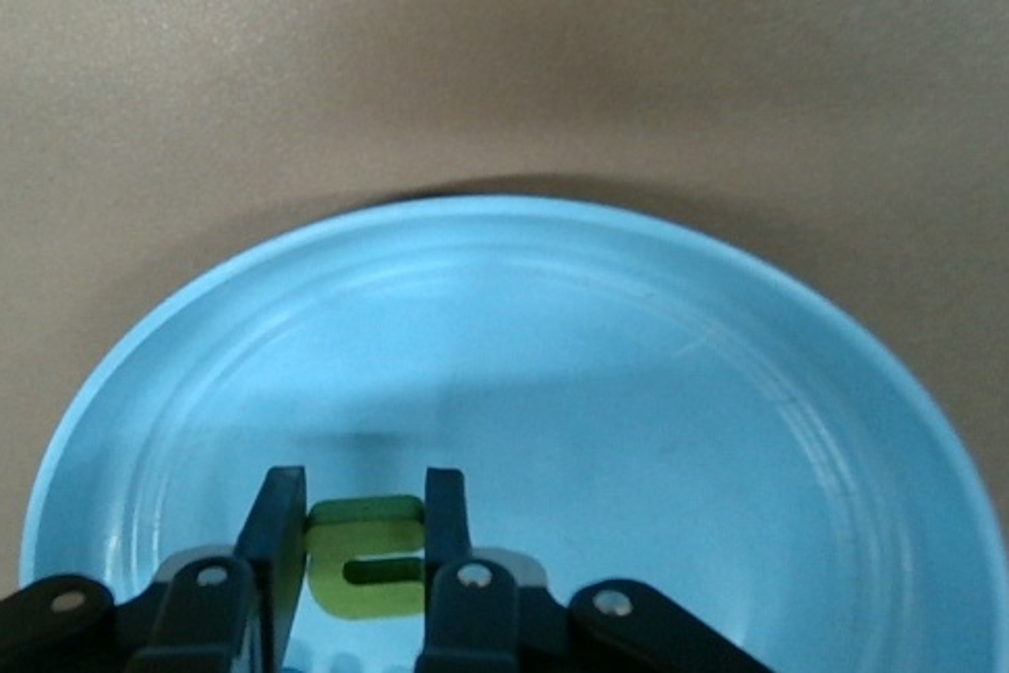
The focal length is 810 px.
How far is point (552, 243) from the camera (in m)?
0.15
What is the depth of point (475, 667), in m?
0.09
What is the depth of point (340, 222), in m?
0.14
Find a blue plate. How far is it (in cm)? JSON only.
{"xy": [666, 417], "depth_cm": 16.8}
